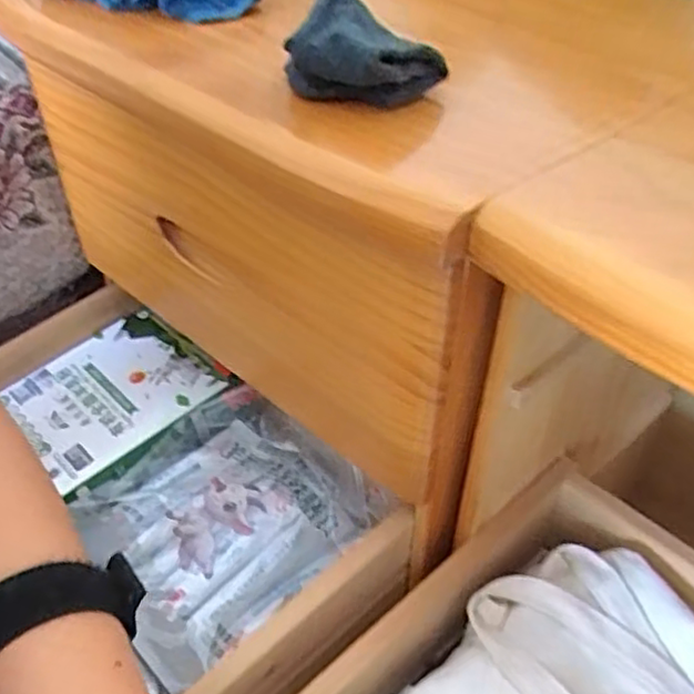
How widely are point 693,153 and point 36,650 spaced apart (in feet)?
1.133

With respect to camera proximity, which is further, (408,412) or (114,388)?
(114,388)

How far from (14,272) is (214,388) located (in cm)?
19.1

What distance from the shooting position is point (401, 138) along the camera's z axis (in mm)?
398

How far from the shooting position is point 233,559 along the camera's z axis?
0.520m

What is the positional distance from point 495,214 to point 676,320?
8.5 centimetres

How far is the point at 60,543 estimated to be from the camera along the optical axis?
25.7cm

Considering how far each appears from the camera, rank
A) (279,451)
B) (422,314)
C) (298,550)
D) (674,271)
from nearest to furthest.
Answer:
1. (674,271)
2. (422,314)
3. (298,550)
4. (279,451)

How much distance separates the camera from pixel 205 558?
1.695 ft

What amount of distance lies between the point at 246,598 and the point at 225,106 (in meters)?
0.324

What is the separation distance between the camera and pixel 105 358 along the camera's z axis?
2.153 ft

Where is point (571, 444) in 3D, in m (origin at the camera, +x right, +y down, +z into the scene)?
(0.169, 0.074, 0.529)

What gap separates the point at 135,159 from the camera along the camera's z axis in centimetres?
49.2

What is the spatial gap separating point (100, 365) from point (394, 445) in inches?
13.34

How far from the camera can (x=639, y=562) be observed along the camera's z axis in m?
0.451

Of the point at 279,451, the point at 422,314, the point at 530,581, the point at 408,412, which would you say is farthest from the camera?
the point at 279,451

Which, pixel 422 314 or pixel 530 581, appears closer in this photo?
pixel 422 314

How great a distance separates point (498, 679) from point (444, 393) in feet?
0.588

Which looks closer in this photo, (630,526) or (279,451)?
(630,526)

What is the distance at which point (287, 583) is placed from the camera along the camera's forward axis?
50.6cm

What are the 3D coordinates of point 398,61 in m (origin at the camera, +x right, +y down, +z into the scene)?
(0.026, -0.139, 0.370)

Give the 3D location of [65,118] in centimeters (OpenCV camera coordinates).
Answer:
(-20.0, -16.1, 53.3)

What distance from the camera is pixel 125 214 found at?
54.5cm
